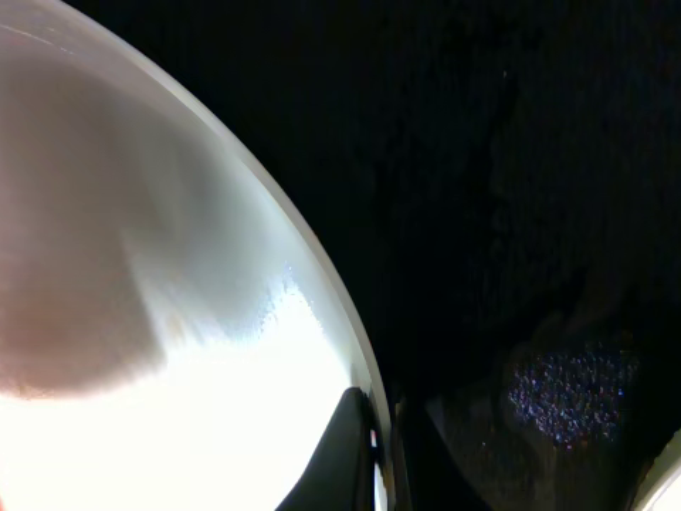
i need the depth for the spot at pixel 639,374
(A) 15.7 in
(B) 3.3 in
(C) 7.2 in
(B)
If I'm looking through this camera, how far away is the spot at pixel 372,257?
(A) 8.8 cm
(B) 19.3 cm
(A)
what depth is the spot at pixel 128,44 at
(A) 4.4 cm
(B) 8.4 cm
(B)
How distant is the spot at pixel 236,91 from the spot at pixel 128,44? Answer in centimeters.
2.1 cm
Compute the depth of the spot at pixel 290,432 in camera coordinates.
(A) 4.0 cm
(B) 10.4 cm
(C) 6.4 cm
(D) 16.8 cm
(B)
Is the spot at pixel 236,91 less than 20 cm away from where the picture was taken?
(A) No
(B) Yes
(B)
